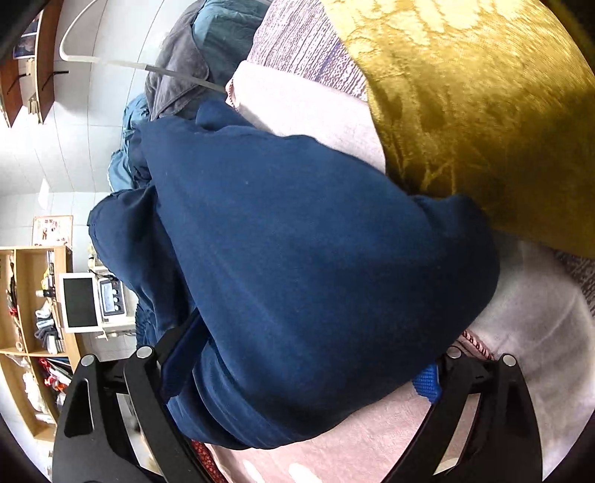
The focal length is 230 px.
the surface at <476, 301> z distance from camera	6.5 centimetres
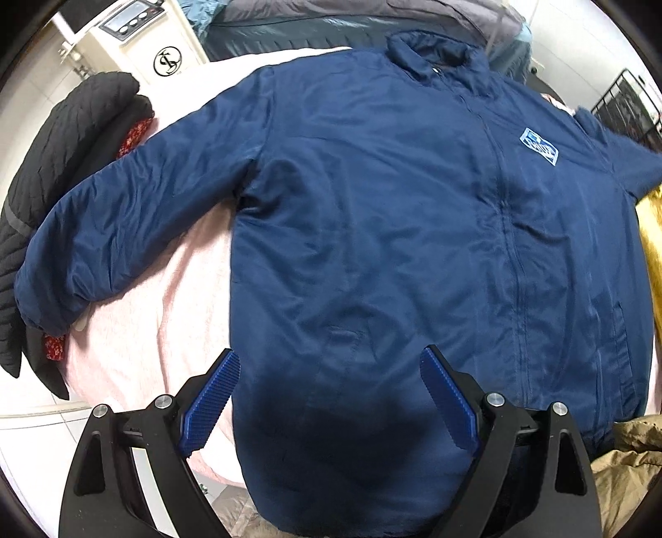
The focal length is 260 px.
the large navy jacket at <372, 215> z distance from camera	20.9 centimetres
